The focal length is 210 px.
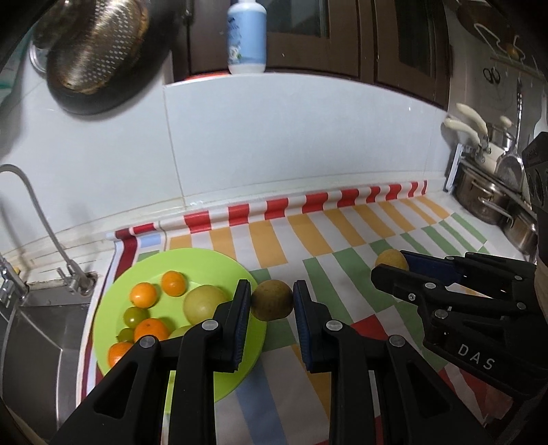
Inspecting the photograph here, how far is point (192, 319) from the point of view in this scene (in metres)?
0.184

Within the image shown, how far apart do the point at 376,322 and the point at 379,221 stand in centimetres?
21.9

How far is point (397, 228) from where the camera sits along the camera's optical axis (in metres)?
0.350

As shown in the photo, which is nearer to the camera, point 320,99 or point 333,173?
point 320,99

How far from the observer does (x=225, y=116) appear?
0.272 m

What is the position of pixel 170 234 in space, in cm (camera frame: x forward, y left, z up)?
(34.0, 17.8, -0.3)

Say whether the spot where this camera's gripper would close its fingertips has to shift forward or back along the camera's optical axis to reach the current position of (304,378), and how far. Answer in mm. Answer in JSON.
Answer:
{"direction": "forward", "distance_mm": 36}

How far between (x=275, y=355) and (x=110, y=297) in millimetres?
227

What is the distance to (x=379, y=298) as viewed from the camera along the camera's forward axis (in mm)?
236

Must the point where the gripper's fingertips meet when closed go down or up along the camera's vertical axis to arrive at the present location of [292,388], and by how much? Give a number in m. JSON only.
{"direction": "down", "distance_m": 0.113}

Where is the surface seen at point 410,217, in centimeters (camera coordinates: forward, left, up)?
(37.9, -29.8, 3.3)

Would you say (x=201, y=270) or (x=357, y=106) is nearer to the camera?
(x=201, y=270)

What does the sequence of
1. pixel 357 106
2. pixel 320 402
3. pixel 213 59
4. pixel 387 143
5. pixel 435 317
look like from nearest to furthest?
pixel 435 317
pixel 320 402
pixel 213 59
pixel 357 106
pixel 387 143

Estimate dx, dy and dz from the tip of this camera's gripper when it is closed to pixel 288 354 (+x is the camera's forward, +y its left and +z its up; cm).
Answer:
(5.8, -1.8, -8.9)

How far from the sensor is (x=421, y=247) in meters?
0.306

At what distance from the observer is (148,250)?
318 millimetres

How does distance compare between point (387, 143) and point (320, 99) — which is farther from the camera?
point (387, 143)

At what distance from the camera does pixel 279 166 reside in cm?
34.8

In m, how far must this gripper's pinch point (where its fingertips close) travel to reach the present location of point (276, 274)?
0.148

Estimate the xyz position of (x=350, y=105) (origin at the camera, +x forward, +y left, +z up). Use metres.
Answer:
(0.306, -0.141, 0.227)

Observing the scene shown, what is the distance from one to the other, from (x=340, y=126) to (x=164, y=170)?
12.17 inches

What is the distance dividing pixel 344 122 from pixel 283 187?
0.544ft

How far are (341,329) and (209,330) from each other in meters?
0.053

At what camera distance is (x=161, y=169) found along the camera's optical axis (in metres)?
0.291

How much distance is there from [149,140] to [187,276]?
0.688ft

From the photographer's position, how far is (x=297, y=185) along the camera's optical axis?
37.7 cm

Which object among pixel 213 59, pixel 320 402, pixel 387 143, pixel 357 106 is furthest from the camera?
pixel 387 143
